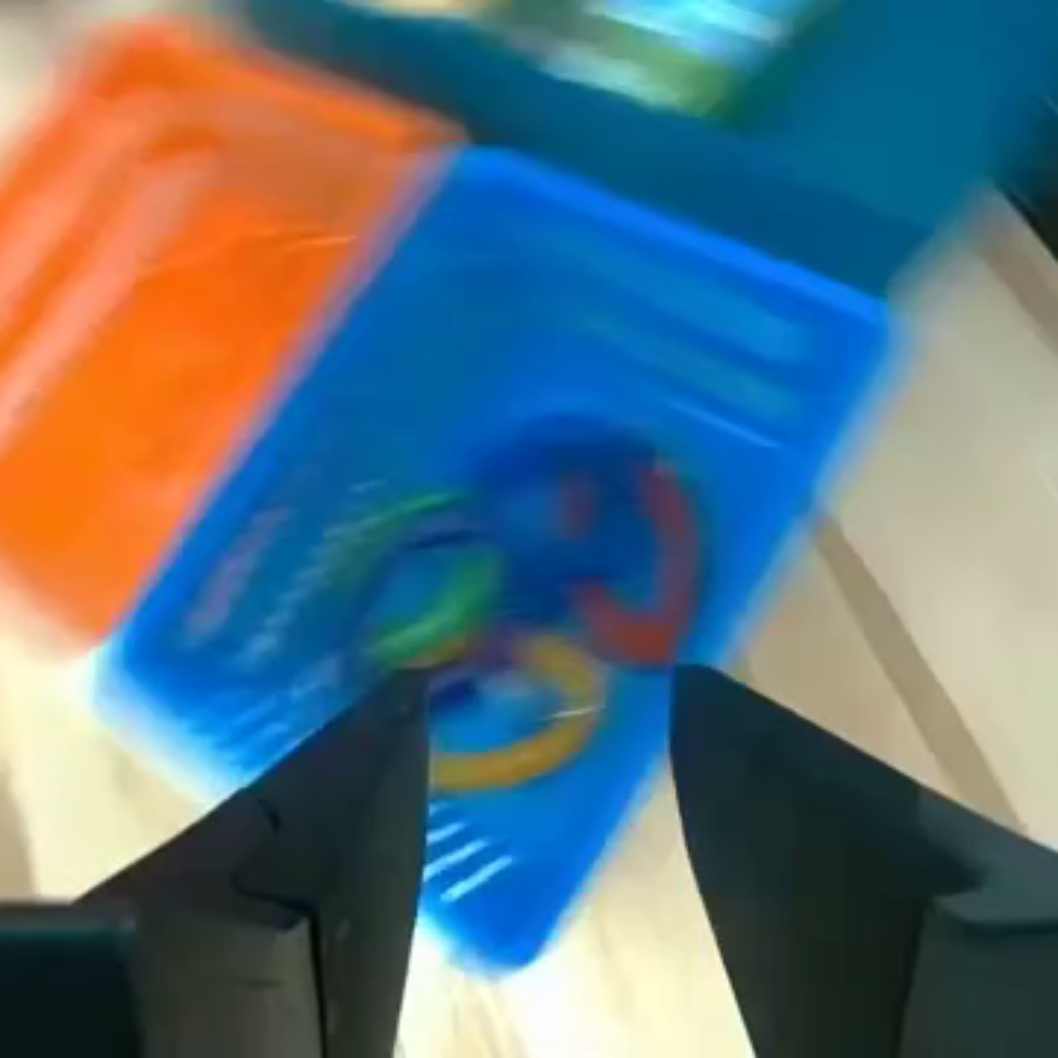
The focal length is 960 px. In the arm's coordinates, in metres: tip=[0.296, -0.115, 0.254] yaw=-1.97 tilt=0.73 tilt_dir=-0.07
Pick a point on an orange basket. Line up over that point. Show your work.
Orange basket: pixel (36, 421)
Spot straight below the gripper: (702, 815)
Gap right in the image: about -0.175 m
Gap up in the image: about 0.106 m
Image right, in the arm's axes = (cos(yaw), sin(yaw)) = (cos(-1.97), sin(-1.97)) = (-0.389, -0.921)
Image up, in the arm's axes = (-sin(yaw), cos(yaw)) = (0.921, -0.389)
Move = gap right * image right + gap up * image up = -0.175 * (-0.389, -0.921) + 0.106 * (0.921, -0.389) = (0.166, 0.120) m
New position = tip + move = (0.296, -0.115) + (0.166, 0.120) = (0.462, 0.005) m
Distance to move = sqrt(0.166^2 + 0.120^2) = 0.205 m
Lined up before moving (within 0.02 m)? 0.205 >= 0.02, so no
